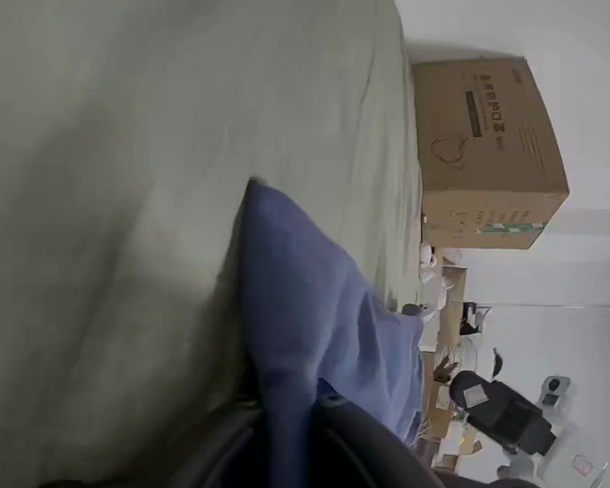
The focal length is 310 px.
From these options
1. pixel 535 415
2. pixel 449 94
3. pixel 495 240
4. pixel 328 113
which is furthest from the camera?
pixel 495 240

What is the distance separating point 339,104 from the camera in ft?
0.570

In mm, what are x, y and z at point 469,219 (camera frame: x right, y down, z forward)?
(579, -89, 982)

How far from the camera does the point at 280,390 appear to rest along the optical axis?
0.089 metres

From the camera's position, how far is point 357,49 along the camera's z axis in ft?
0.702

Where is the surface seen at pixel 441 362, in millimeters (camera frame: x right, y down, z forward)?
(858, 722, 1690)

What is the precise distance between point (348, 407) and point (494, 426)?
23.7cm

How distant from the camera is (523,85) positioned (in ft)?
2.748

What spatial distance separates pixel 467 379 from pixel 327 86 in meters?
0.268

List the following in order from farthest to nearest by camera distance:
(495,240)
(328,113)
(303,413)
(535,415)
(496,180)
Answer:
(495,240) > (496,180) > (535,415) > (328,113) > (303,413)

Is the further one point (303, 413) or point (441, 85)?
point (441, 85)

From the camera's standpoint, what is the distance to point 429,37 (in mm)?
913

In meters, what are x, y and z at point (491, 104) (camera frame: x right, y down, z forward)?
(0.649, -0.488, 0.871)

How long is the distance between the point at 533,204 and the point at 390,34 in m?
0.701

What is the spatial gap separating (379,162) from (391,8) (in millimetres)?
570

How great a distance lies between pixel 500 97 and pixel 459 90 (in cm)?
15.0

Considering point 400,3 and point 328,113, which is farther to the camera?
point 400,3

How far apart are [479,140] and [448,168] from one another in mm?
156

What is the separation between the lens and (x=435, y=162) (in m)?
0.889

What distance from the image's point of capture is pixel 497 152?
32.13 inches

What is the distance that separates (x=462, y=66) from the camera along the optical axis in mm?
960

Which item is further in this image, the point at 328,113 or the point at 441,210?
the point at 441,210

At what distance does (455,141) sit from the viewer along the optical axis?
2.896 ft
